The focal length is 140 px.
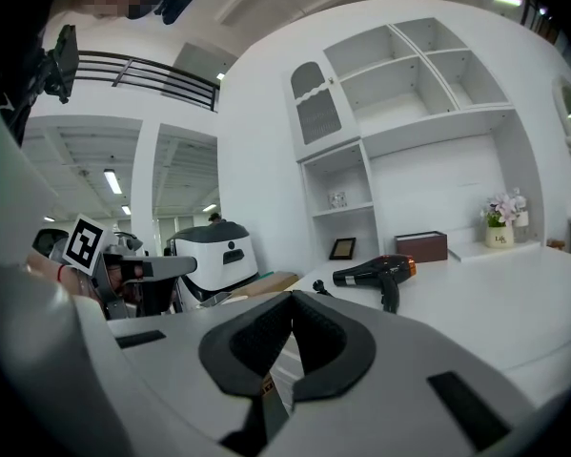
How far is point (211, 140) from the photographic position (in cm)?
178.5

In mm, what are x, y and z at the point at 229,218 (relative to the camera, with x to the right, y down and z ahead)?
(-621, -102, 1533)

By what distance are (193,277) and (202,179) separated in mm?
3286

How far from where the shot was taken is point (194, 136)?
1.617 metres

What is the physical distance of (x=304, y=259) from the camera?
94.8cm

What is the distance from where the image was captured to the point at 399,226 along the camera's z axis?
1.947ft

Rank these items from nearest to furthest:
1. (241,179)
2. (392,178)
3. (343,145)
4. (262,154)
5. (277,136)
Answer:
(343,145) → (392,178) → (277,136) → (262,154) → (241,179)

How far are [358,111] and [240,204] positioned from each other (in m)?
1.223

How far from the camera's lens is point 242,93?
1.260 meters

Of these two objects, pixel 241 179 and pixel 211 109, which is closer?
pixel 241 179

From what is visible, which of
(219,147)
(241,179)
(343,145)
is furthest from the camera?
(219,147)

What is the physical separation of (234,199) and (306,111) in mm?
1098

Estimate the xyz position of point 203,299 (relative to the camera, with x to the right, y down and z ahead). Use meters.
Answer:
(-0.499, 0.433, 0.773)

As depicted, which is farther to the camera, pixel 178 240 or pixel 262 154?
pixel 262 154

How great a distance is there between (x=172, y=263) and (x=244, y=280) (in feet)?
2.912

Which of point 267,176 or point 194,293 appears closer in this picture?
point 194,293

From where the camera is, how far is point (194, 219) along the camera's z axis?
5454 mm

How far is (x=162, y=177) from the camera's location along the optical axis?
7.839 ft

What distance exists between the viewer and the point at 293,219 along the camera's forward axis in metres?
0.978

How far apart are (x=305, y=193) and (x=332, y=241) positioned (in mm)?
321

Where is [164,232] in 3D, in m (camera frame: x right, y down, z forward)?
(-4.665, 0.198, 4.658)

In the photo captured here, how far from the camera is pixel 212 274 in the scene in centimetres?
81.1

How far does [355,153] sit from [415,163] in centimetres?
32.6
